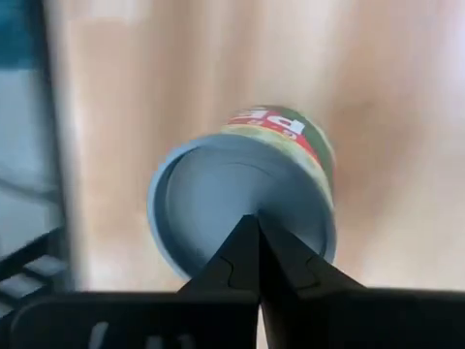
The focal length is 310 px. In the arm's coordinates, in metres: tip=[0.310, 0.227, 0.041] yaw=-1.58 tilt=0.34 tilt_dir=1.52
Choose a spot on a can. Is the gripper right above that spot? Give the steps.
Can: pixel (253, 169)
Where the gripper would land: (278, 185)
Offset right in the image ≈ -0.002 m
Offset up in the image ≈ 0.023 m
Image right, in the arm's axes = (cos(yaw), sin(yaw)) = (cos(-1.58), sin(-1.58)) = (-0.009, -1.000)
Image up, in the arm's axes = (-sin(yaw), cos(yaw)) = (1.000, -0.009)
Move = offset right × image right + offset up × image up = -0.002 × (-0.009, -1.000) + 0.023 × (1.000, -0.009) = (0.023, 0.002) m
New position = tip + move = (0.310, 0.227) + (0.023, 0.002) = (0.333, 0.229) m
Length of the move = √(0.023² + 0.002²) = 0.023 m
Lined up (within 0.02 m)? 0.023 ≥ 0.02, so no
